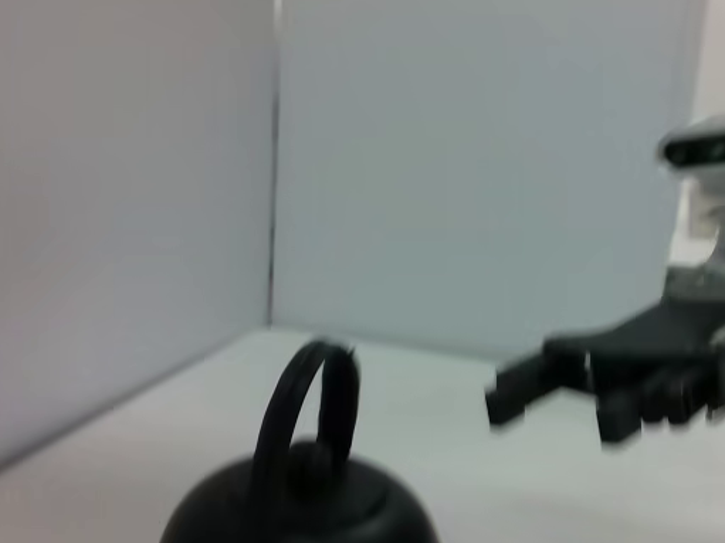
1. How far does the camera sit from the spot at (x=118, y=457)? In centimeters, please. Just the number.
60.8
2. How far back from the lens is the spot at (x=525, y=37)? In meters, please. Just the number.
0.790
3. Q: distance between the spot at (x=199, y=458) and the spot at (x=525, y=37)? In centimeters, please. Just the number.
46.9
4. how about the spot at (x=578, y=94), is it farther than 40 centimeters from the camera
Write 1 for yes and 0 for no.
1
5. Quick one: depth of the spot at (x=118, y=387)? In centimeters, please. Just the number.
70.7
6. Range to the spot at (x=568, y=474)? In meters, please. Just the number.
0.619
